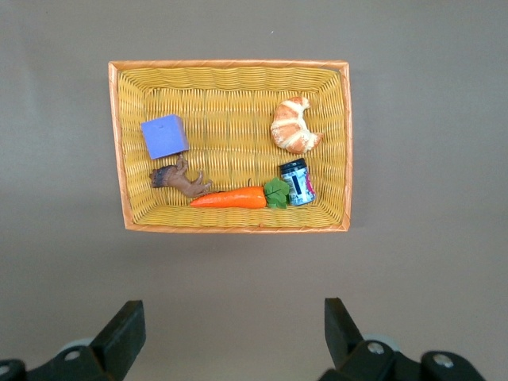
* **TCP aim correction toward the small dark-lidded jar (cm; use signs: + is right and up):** [+9, +3]
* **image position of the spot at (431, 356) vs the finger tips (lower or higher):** lower
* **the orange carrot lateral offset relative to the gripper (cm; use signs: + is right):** -3
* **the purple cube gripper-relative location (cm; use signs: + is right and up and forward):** [-14, +11, +36]
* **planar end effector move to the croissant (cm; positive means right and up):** [+8, +13]
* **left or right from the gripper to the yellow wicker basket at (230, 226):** left
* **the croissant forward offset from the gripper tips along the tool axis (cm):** 38
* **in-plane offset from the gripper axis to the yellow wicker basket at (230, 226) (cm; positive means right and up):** [-3, -4]
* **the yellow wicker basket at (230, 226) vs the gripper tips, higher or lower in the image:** higher
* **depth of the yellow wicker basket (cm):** 53
